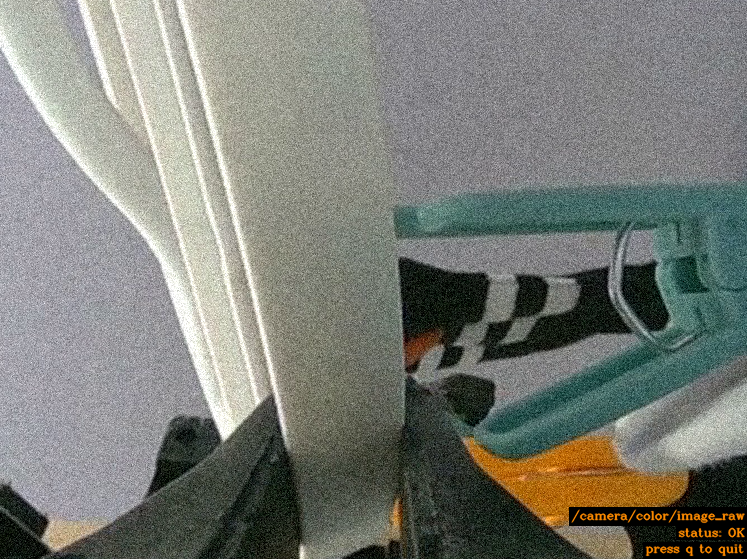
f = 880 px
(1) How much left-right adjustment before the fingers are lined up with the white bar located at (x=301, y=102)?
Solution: left 4 millimetres
